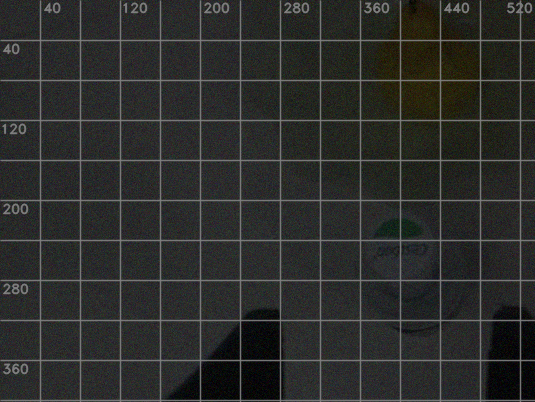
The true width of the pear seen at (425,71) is 72 mm.
